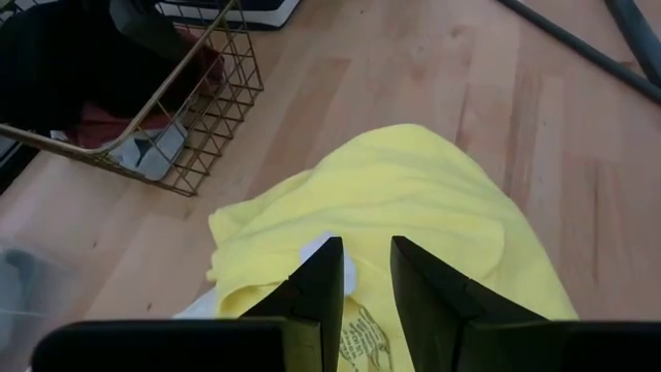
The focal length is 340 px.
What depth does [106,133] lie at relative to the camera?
13.23 inches

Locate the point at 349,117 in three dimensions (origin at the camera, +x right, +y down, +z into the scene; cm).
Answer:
(1.8, -7.9, 36.6)

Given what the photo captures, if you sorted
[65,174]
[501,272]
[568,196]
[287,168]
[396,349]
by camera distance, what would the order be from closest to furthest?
[396,349] → [501,272] → [568,196] → [287,168] → [65,174]

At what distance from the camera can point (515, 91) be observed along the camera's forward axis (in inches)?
13.71

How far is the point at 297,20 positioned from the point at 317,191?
0.324 metres

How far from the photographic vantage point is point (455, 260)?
0.196 meters

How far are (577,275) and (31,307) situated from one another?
1.545 feet

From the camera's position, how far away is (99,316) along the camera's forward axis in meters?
0.294

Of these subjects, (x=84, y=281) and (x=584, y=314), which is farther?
(x=84, y=281)

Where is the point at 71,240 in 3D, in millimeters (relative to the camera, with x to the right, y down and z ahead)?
(-269, 52, 340)

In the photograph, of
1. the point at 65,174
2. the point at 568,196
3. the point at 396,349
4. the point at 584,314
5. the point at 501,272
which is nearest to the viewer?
the point at 396,349

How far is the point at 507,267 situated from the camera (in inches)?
8.17

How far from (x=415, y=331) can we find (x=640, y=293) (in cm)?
25.9

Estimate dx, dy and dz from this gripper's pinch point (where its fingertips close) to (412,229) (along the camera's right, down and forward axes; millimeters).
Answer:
(39, 6, 97)

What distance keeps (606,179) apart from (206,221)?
0.365m

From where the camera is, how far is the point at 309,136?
0.360m

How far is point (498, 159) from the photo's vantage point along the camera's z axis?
311mm

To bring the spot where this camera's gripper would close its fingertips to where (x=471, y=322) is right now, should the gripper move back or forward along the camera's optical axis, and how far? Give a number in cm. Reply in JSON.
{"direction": "back", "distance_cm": 5.3}

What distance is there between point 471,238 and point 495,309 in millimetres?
158

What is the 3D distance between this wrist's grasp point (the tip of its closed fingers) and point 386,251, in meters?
0.093

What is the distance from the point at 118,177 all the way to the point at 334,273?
38.5cm

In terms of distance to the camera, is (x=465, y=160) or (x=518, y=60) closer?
(x=465, y=160)

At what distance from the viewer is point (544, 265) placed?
0.226 m

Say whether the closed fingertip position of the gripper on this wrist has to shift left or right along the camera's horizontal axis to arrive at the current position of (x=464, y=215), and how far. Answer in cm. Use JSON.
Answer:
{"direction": "right", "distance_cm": 7.5}

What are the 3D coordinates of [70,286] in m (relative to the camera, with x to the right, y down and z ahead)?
(-0.248, 0.092, 0.313)

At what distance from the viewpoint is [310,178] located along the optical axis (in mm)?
266
